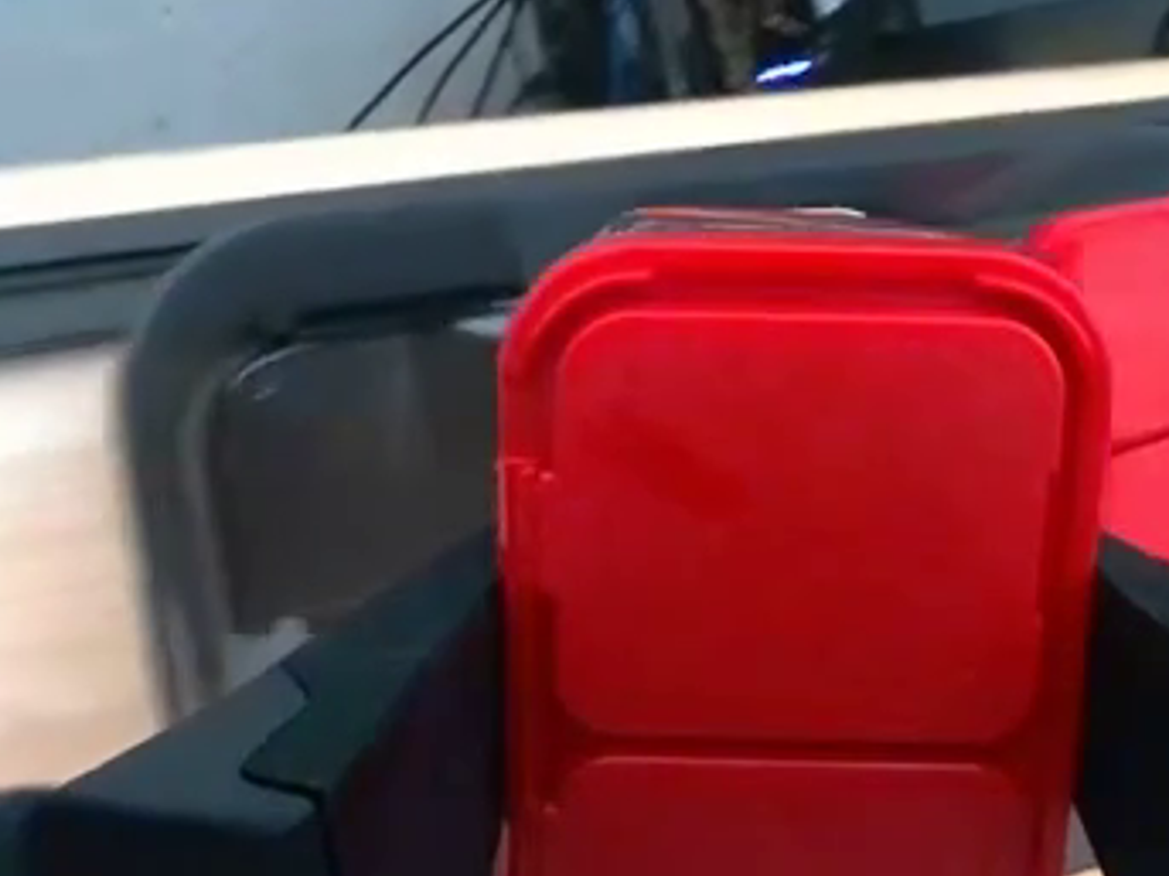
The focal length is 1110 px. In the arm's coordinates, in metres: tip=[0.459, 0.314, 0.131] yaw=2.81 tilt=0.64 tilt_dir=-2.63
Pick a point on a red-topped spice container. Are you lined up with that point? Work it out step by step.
Red-topped spice container: pixel (792, 615)
Going straight down, the gripper lands at: (758, 577)
Error right in the picture ≈ -0.011 m (as if seen from straight overhead; perspective puts the point's pixel right of the landing spot)
Error up in the picture ≈ -0.001 m
Picture right, in the arm's axes = (cos(yaw), sin(yaw)) = (cos(2.81), sin(2.81)) = (-0.946, 0.326)
Picture up, in the arm's axes = (-sin(yaw), cos(yaw)) = (-0.326, -0.946)
Move = error right × picture right + error up × picture up = -0.011 × (-0.946, 0.326) + (-0.001) × (-0.326, -0.946) = (0.011, -0.003) m
Goal = tip + move = (0.459, 0.314) + (0.011, -0.003) = (0.470, 0.311) m
Distance to move = √(0.011² + (-0.003)²) = 0.011 m
Lined up (within 0.02 m)? 0.011 < 0.02, so yes
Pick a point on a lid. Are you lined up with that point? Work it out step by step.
Lid: pixel (526, 656)
Going straight down, the gripper lands at: (758, 577)
Error right in the picture ≈ -0.028 m
Error up in the picture ≈ -0.004 m
Picture right, in the arm's axes = (cos(yaw), sin(yaw)) = (cos(2.81), sin(2.81)) = (-0.946, 0.326)
Picture up, in the arm's axes = (-sin(yaw), cos(yaw)) = (-0.326, -0.946)
Move = error right × picture right + error up × picture up = -0.028 × (-0.946, 0.326) + (-0.004) × (-0.326, -0.946) = (0.028, -0.005) m
Goal = tip + move = (0.459, 0.314) + (0.028, -0.005) = (0.487, 0.309) m
Distance to move = √(0.028² + (-0.005)²) = 0.028 m
Lined up (within 0.02 m)? 0.028 ≥ 0.02, so no
